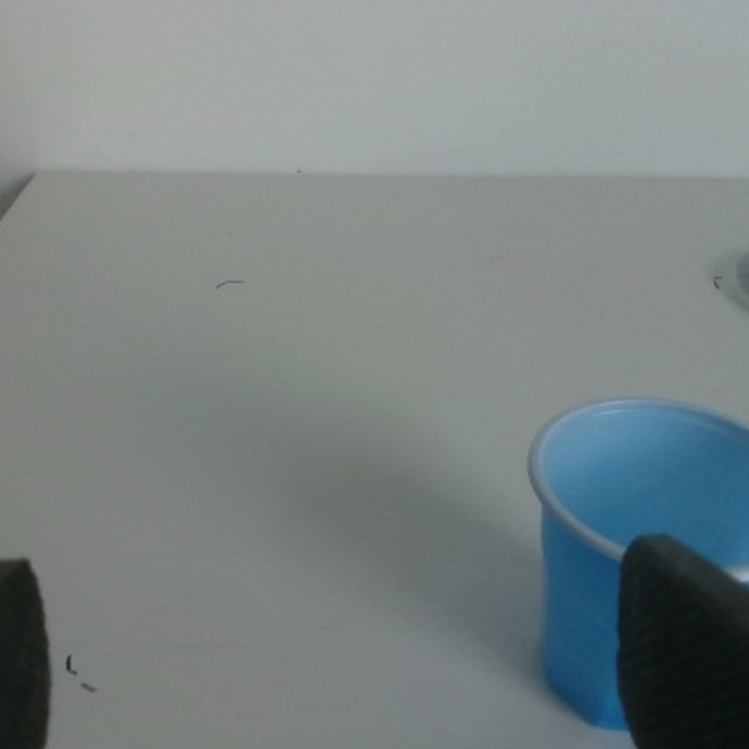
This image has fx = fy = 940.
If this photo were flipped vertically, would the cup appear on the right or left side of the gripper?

right

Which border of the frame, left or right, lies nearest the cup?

right

